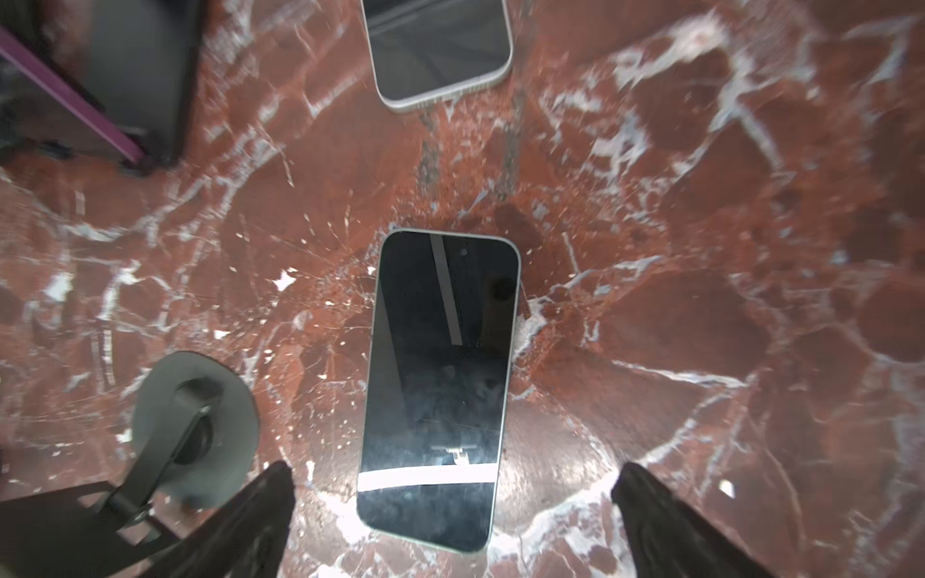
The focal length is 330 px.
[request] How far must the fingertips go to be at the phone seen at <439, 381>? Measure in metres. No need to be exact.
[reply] I estimate 0.07 m.
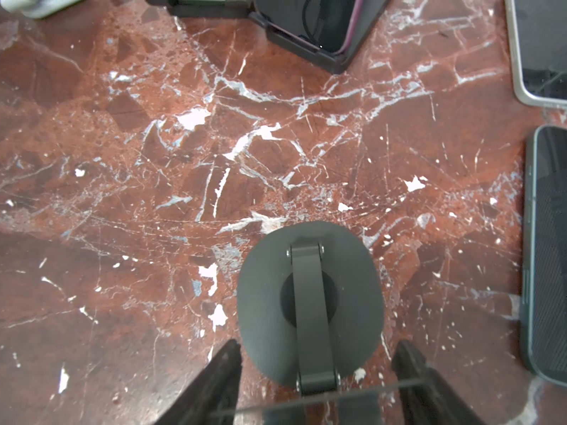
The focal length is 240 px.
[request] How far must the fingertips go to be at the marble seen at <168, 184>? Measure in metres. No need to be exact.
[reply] I estimate 0.13 m.
